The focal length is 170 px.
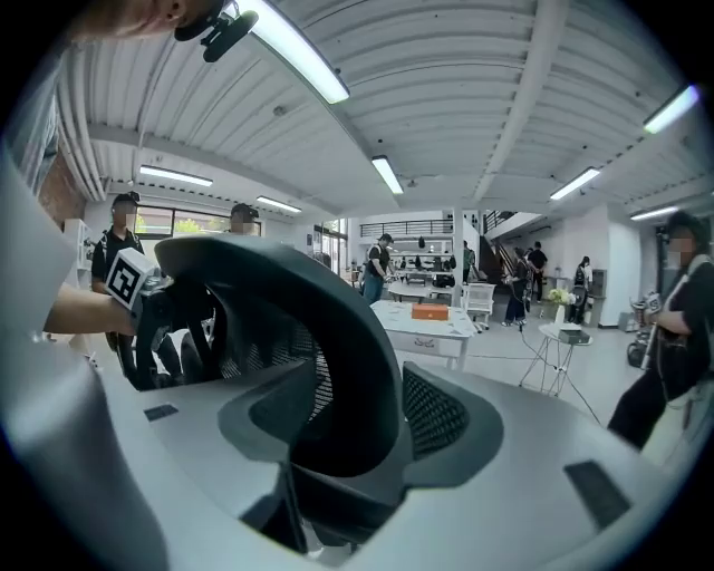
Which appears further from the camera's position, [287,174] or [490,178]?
[287,174]

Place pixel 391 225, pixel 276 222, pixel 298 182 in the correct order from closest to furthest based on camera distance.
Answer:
1. pixel 298 182
2. pixel 276 222
3. pixel 391 225

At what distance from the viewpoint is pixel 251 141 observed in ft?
5.54

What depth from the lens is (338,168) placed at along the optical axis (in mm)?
2695

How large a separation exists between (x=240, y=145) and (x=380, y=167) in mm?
2067

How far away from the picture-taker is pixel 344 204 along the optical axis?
15.196ft

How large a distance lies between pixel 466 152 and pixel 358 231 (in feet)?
15.53

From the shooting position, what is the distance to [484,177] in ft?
7.77

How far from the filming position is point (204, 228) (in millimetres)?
3387

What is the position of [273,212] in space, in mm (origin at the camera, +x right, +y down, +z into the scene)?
(-2721, -2272, 4911)

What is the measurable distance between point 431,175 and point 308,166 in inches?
82.90

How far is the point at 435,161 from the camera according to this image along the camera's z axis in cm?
225.9

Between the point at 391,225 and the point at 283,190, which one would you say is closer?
the point at 283,190

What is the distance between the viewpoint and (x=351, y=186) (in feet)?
11.42

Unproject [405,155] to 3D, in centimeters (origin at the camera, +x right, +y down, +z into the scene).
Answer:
(74.6, -198.4, 221.7)

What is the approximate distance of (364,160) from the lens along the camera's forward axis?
2410 mm

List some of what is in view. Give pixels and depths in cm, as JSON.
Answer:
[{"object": "white table", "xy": [430, 325], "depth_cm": 99.6}]

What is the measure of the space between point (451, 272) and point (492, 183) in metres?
2.12
